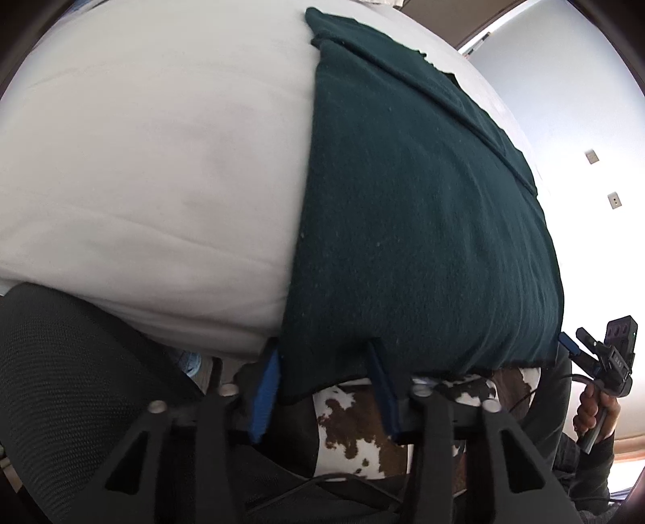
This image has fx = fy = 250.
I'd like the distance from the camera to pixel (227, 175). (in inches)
Its depth is about 3.9in.
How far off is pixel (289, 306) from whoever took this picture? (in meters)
Looks like 0.102m.
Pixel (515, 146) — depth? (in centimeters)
Roughly 43.4cm from the viewpoint.
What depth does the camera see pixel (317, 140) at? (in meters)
Estimated at 0.117m.
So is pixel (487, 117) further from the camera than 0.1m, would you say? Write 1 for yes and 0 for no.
1
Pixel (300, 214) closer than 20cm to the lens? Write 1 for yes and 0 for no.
1
